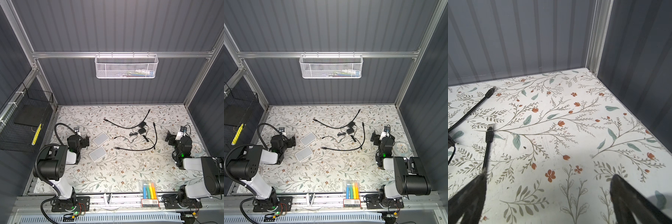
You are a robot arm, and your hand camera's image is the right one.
Would a move to the left bring the gripper in line with the plug at column 490, row 127?
(A) No (B) Yes
Answer: B
Teleop check — nudging the hand 9 cm forward, would it still be short of the plug at column 490, row 127?
(A) Yes (B) No
Answer: A
